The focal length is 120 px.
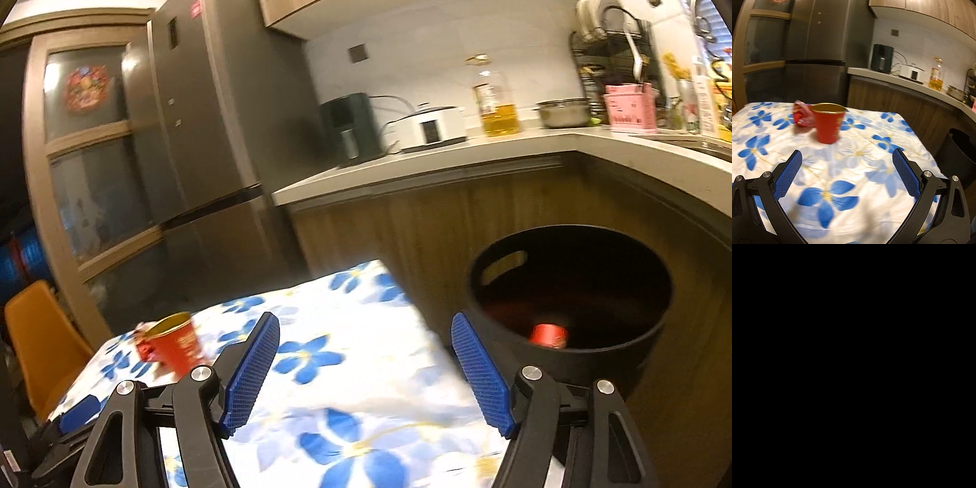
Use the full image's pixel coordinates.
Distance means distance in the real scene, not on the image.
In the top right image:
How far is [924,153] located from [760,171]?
43.1cm

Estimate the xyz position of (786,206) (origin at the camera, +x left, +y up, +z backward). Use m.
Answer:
(0.101, -0.132, -0.118)

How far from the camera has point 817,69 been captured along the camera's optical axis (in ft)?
2.709

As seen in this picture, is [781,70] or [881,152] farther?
[781,70]

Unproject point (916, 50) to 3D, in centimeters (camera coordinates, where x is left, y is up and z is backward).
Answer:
(-73.8, 81.4, -99.5)

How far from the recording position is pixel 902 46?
1.039 metres

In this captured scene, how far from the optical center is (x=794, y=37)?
0.773m

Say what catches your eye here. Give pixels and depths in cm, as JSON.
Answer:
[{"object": "crumpled red wrapper", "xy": [801, 114], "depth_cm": 27.1}, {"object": "table", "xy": [867, 187], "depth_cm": 18.3}, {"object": "red paper cup", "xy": [828, 124], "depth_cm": 24.3}]

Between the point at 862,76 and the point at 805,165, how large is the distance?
0.810 meters

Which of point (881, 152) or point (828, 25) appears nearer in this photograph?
point (881, 152)

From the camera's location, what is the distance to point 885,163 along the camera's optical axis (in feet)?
0.778

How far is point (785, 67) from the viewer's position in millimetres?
984

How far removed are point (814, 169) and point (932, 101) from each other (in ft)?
2.885

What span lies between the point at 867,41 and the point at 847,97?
2.321ft

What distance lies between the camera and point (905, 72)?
91.8 centimetres

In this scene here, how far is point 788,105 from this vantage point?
1.407 feet

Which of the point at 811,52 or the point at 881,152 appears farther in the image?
the point at 811,52

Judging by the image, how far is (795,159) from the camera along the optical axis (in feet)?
0.298
